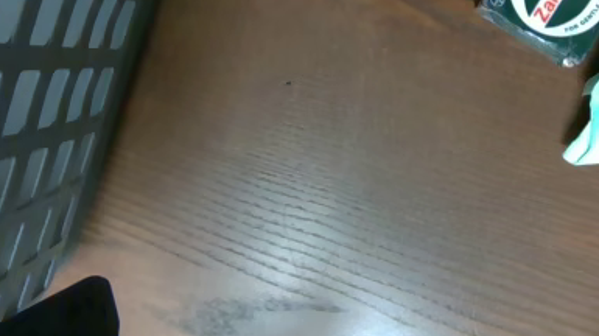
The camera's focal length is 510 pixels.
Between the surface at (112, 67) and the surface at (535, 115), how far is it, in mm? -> 235
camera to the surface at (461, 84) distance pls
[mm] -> 286
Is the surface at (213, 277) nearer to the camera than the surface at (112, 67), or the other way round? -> surface at (112, 67)
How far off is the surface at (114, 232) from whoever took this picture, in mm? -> 338
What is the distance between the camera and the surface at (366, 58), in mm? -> 293
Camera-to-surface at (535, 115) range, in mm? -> 282
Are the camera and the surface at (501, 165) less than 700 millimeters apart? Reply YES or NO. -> YES
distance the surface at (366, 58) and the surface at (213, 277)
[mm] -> 167
